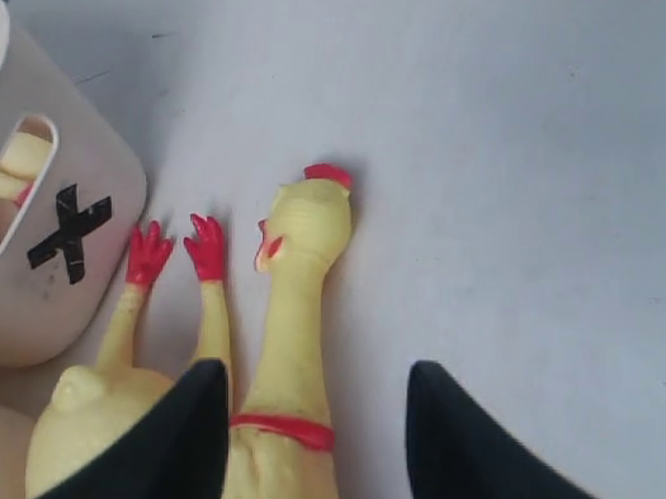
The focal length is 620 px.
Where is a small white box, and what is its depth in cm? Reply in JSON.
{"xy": [12, 309], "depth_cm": 32.0}
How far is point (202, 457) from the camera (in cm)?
9.6
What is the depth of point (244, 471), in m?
0.247
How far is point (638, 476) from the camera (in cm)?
26.5
